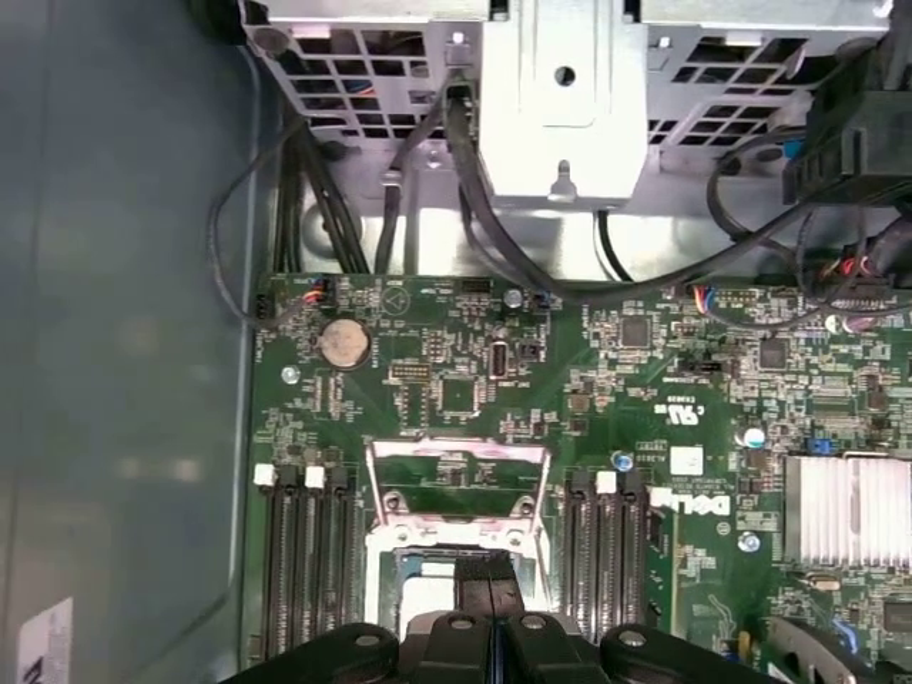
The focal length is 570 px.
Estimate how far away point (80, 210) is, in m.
0.135
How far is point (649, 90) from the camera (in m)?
0.202
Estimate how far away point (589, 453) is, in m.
0.237
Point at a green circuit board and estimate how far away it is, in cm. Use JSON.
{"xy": [391, 362], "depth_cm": 24.2}
